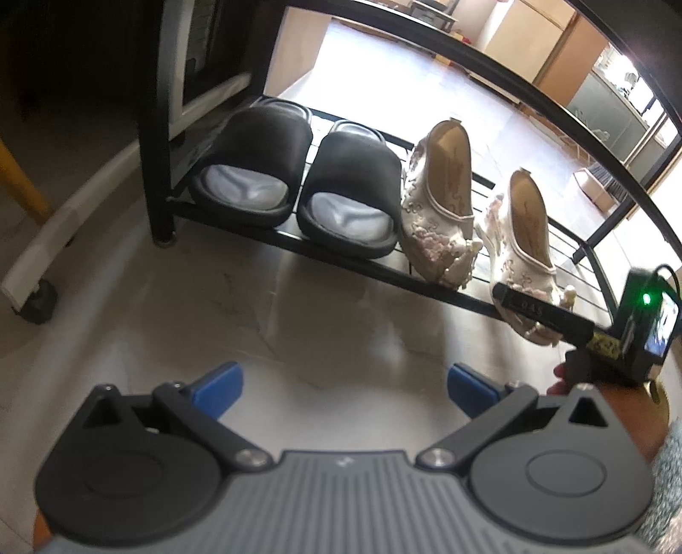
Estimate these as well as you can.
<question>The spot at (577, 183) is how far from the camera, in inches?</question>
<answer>Roughly 46.4 in.</answer>
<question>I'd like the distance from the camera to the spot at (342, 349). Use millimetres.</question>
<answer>Roughly 295 mm.</answer>
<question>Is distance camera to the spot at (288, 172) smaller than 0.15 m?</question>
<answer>No.</answer>
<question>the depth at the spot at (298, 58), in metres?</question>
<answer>Roughly 0.579 m.</answer>
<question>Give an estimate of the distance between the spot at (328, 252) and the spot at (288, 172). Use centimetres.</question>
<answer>Roughly 8.7 cm.</answer>
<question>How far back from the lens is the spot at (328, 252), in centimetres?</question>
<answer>Roughly 28.6 cm.</answer>
